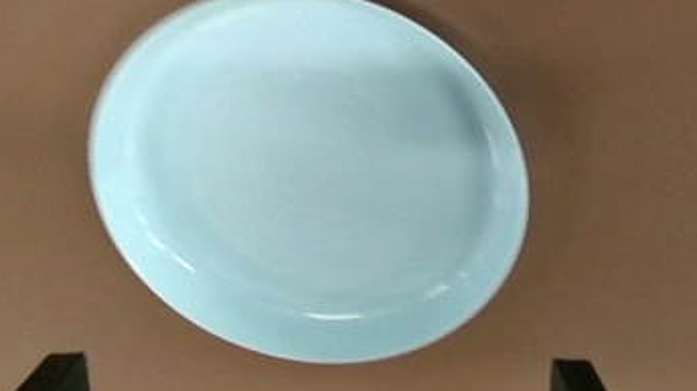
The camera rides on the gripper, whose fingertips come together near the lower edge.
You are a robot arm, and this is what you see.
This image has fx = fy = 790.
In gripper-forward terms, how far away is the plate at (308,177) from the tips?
Around 18 centimetres
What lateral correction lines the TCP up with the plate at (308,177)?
Left: 2 centimetres
